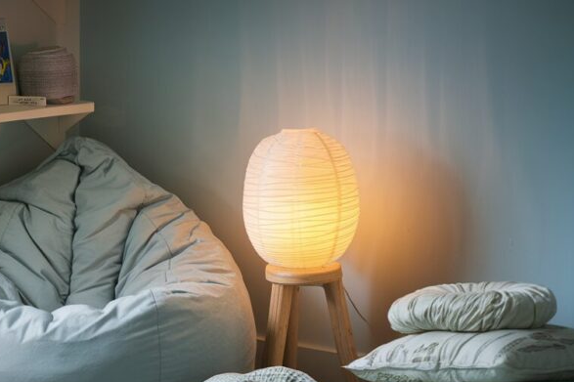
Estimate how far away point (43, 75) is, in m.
3.291
